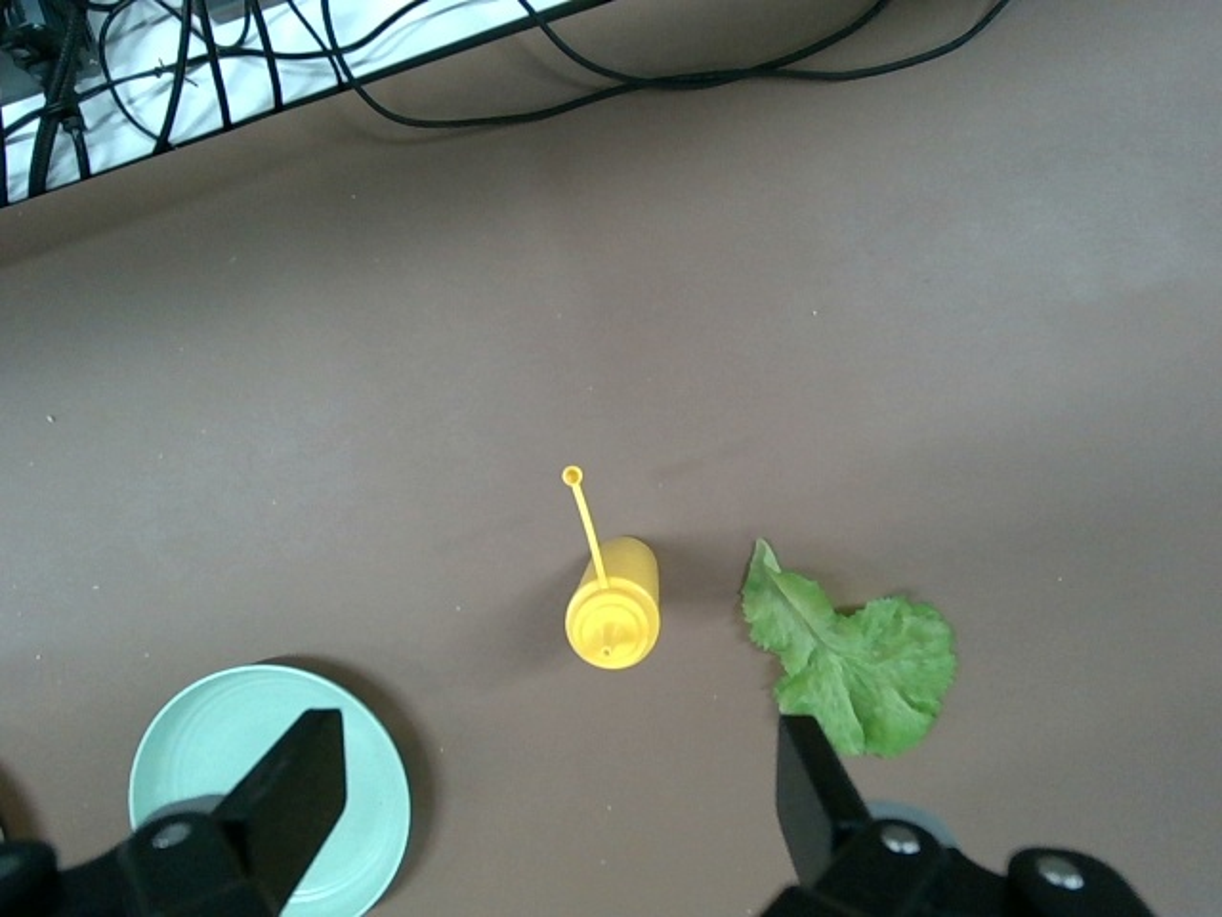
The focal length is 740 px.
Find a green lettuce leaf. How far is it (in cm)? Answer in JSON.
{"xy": [871, 669], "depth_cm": 49.2}
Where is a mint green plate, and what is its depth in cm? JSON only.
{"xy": [222, 725], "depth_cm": 52.4}
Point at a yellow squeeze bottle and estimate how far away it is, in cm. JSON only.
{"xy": [613, 621], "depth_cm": 35.8}
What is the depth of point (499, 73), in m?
0.499
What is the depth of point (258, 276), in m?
0.515
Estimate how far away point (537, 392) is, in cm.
50.7
